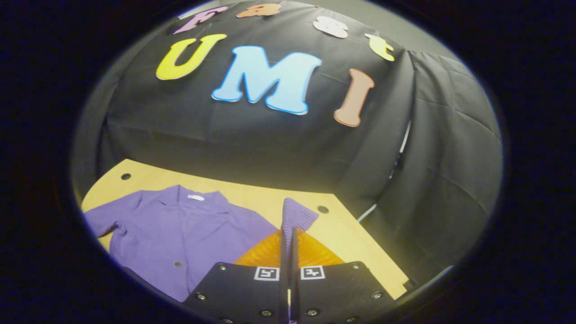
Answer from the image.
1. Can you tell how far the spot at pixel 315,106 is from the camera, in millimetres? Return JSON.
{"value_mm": 507}
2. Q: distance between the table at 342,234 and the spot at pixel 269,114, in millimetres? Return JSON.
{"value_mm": 534}
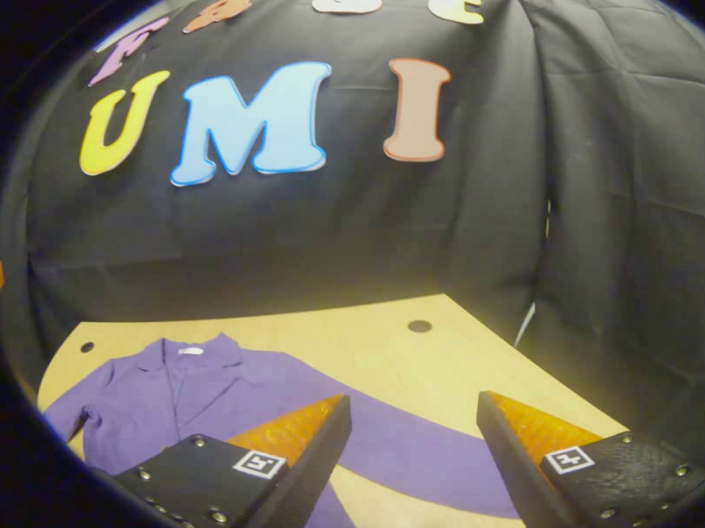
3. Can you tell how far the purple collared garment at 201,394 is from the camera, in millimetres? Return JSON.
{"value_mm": 315}
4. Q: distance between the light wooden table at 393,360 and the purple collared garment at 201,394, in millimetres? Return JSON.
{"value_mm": 314}
